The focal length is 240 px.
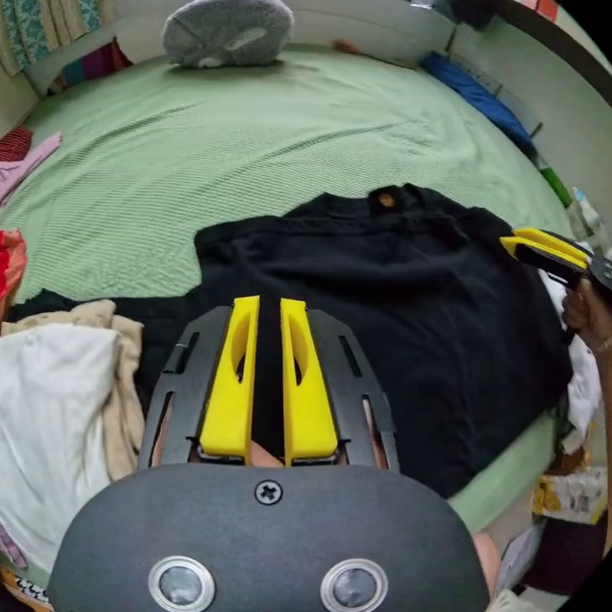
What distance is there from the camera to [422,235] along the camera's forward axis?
0.33 metres

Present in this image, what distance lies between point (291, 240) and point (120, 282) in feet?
0.75

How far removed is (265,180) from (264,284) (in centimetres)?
18.1

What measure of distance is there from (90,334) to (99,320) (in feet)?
0.08

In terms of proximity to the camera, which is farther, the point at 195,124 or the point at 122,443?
the point at 195,124

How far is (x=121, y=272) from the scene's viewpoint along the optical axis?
9.56 inches

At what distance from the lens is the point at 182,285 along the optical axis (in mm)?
250

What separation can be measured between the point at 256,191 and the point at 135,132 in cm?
37.6

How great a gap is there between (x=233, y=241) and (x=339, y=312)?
154mm

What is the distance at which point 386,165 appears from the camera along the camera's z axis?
0.40 metres

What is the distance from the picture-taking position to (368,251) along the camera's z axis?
0.995 feet

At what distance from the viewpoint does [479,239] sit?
1.170ft

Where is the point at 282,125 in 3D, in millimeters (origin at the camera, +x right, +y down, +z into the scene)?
(-35, -371, 401)

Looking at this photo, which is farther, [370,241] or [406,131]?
[406,131]

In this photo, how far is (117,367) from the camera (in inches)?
6.22

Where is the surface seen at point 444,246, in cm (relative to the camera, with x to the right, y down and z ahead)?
(22.5, -9.5, 34.2)

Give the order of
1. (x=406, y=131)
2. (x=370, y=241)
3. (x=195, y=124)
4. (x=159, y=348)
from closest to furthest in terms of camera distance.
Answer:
(x=159, y=348) → (x=370, y=241) → (x=195, y=124) → (x=406, y=131)

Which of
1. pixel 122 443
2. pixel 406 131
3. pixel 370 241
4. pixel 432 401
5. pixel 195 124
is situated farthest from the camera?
pixel 406 131

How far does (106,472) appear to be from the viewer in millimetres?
104

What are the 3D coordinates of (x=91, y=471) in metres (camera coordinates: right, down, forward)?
(-0.157, 0.126, 0.099)

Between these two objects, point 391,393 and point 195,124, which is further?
point 195,124

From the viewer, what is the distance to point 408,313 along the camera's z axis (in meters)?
0.29

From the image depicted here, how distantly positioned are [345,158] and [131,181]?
38.5 cm
